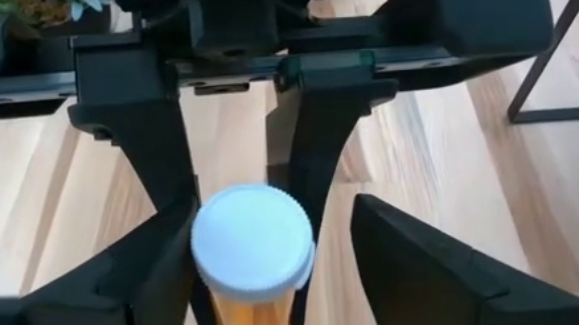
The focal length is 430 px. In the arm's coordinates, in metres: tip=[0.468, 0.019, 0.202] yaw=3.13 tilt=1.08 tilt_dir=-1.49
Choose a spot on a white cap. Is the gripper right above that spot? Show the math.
White cap: at (251, 229)
Spot straight below the gripper: (278, 214)
Offset right in the picture ≈ -0.006 m
Offset up in the picture ≈ -0.011 m
Picture right, in the arm's axes = (cos(yaw), sin(yaw)) = (cos(3.13), sin(3.13)) = (-1.000, 0.012)
Picture up, in the arm's axes = (-sin(yaw), cos(yaw)) = (-0.012, -1.000)
Move = offset right · picture right + offset up · picture up = -0.006 · (-1.000, 0.012) + (-0.011) · (-0.012, -1.000) = (0.006, 0.011) m
Goal = tip + move = (0.468, 0.019) + (0.006, 0.011) = (0.474, 0.030) m
Length of the move = √(0.006² + 0.011²) = 0.013 m
Lined up (within 0.02 m)? 0.013 < 0.02, so yes
